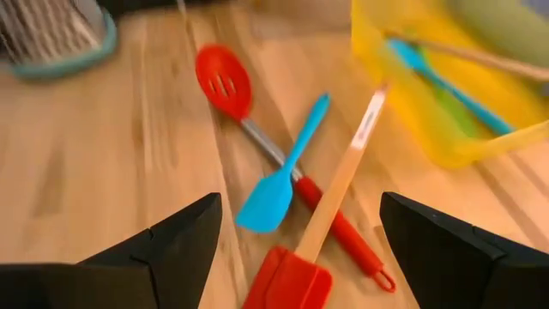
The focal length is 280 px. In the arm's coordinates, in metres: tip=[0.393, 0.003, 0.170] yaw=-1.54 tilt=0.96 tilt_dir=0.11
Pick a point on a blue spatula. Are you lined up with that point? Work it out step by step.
Blue spatula: pixel (262, 214)
Spot straight below the gripper: (313, 277)
Offset right in the picture ≈ -0.042 m
Offset up in the picture ≈ 0.051 m
Picture right, in the arm's axes = (cos(yaw), sin(yaw)) = (cos(-1.54), sin(-1.54)) = (0.031, -1.000)
Picture up, in the arm's axes = (-sin(yaw), cos(yaw)) = (1.000, 0.031)
Move = offset right × picture right + offset up × picture up = -0.042 × (0.031, -1.000) + 0.051 × (1.000, 0.031) = (0.050, 0.044) m
Goal = tip + move = (0.393, 0.003) + (0.050, 0.044) = (0.443, 0.047) m
Distance to move = √(0.050² + 0.044²) = 0.067 m
Lined up (within 0.02 m)? 0.067 ≥ 0.02, so no
